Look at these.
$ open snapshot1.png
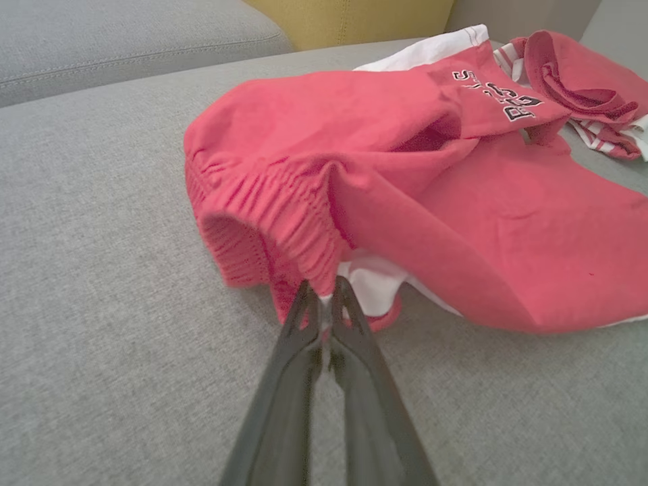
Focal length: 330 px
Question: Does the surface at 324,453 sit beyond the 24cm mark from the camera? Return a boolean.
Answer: false

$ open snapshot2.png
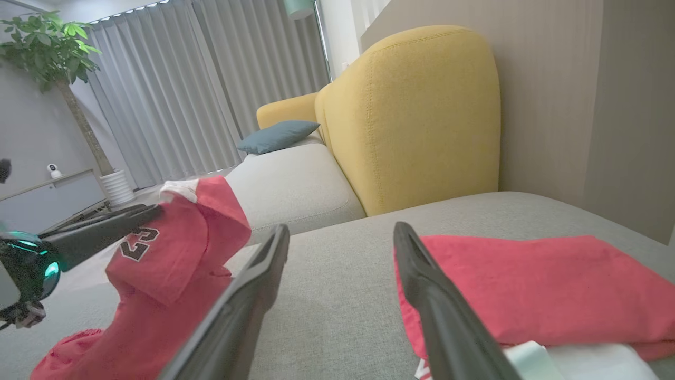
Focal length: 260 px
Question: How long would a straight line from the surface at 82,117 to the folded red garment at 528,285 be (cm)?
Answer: about 406.9cm

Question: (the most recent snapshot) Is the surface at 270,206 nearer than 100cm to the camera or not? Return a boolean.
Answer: true

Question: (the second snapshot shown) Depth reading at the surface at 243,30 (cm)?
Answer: about 314.9cm

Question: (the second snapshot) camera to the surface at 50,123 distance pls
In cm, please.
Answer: about 250.6cm

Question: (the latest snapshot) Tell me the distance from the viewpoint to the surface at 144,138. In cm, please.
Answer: about 341.5cm

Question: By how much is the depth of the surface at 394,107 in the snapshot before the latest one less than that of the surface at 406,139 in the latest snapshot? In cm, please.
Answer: 36.2cm

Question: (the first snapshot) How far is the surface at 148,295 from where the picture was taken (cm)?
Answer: about 13.7cm

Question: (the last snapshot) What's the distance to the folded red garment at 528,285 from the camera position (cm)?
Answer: about 20.2cm

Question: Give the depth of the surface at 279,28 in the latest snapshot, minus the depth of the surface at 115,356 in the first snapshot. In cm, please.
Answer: 307.8cm

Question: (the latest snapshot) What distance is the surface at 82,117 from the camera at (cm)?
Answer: about 275.1cm

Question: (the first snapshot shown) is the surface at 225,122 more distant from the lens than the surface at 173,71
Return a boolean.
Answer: false

